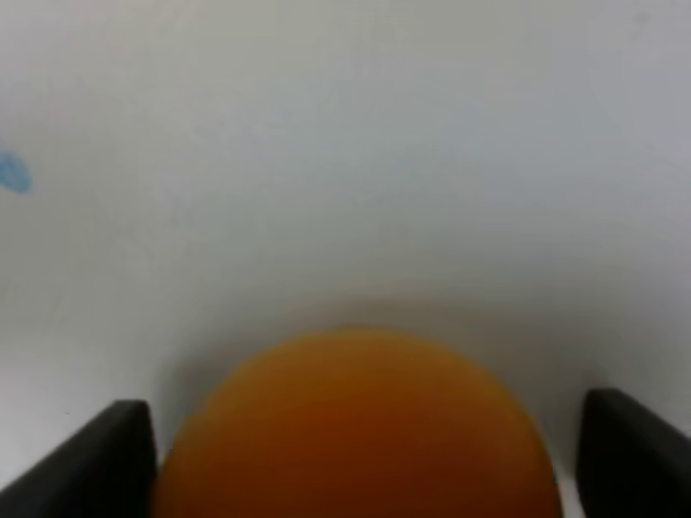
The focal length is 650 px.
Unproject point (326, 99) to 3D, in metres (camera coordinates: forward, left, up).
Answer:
(0.117, 0.003, 0.029)

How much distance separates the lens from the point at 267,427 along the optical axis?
0.316 feet

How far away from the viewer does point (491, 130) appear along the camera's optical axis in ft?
0.380

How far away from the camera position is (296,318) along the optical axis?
4.98 inches

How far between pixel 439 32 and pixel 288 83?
28 mm

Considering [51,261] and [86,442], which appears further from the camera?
[51,261]

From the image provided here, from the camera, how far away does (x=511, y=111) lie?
0.377 feet

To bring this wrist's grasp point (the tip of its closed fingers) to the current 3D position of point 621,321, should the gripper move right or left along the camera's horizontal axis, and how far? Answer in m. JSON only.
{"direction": "right", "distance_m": 0.047}

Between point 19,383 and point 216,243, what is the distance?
0.051 m

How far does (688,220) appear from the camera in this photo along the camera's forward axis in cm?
11.6

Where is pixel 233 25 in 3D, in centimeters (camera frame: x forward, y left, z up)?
(11.6, 1.9, 4.2)

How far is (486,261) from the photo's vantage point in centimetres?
12.1

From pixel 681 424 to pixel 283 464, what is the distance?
80 mm

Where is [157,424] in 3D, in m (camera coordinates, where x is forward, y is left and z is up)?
(0.133, 0.038, -0.033)

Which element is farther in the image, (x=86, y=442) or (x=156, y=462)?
(x=156, y=462)

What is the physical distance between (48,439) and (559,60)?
124 millimetres

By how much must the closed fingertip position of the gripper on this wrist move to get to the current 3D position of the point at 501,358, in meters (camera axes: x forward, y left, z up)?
(0.005, -0.026, 0.012)

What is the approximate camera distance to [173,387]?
131mm

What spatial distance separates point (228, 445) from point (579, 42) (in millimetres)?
87

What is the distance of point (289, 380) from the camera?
10.3 cm

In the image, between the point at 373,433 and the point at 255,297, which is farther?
the point at 255,297

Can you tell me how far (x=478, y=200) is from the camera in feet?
0.389

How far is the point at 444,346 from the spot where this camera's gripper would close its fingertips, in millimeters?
21
